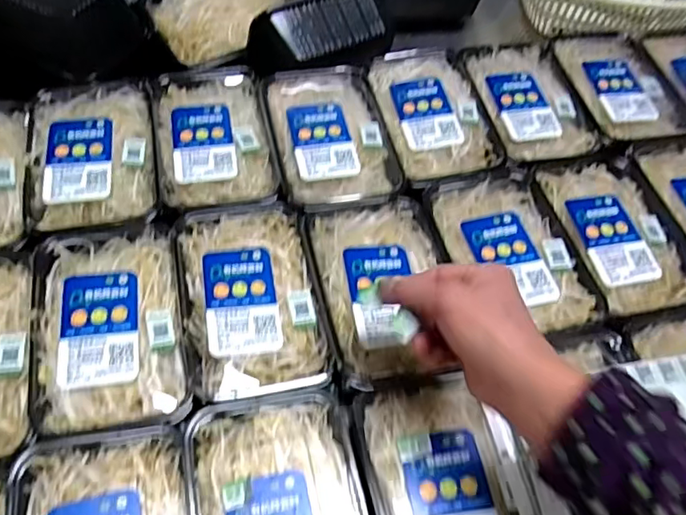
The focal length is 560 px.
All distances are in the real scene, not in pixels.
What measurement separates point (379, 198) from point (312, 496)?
0.280 m

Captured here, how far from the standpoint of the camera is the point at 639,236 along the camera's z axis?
1.791 feet

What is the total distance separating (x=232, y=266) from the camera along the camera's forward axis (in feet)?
1.590

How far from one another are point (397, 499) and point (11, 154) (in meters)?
0.470

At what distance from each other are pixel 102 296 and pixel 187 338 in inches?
3.24

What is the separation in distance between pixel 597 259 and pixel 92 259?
1.507 ft

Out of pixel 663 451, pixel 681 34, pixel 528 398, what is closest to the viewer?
pixel 663 451

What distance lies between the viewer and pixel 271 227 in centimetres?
52.5

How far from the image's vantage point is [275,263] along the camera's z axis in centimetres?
50.3

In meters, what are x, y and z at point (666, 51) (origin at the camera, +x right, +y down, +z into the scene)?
(0.394, -0.251, 0.698)

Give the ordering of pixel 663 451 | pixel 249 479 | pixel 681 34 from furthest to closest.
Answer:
pixel 681 34
pixel 249 479
pixel 663 451

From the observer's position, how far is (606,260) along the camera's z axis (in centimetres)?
52.9

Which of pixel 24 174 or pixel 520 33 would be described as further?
pixel 520 33

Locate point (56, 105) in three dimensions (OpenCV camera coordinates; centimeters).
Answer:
(-29.2, -15.5, 55.9)

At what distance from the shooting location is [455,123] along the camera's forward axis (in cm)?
59.7

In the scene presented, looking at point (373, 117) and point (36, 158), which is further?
point (373, 117)

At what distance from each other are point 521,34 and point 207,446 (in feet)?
2.387

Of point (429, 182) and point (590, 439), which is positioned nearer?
point (590, 439)

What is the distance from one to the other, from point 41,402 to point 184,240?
17.3cm

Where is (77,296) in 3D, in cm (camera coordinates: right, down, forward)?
(-22.0, 3.3, 45.3)

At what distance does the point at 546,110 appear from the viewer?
0.624m

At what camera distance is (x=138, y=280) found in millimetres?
474

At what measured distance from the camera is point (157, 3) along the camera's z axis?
0.645 metres
